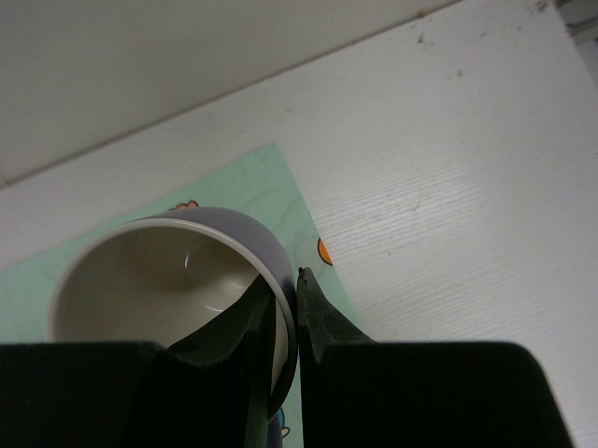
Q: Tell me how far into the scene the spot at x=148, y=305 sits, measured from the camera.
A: In this image, the depth of the spot at x=148, y=305 is roughly 0.16 m.
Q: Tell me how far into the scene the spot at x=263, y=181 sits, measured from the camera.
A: In this image, the depth of the spot at x=263, y=181 is roughly 0.32 m.
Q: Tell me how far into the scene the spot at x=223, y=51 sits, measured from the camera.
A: In this image, the depth of the spot at x=223, y=51 is roughly 0.29 m.
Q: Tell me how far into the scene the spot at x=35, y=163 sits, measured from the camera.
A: In this image, the depth of the spot at x=35, y=163 is roughly 0.34 m.
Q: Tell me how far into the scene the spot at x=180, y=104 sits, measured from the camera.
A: In this image, the depth of the spot at x=180, y=104 is roughly 0.33 m.
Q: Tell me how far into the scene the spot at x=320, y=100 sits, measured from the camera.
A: In this image, the depth of the spot at x=320, y=100 is roughly 0.33 m.
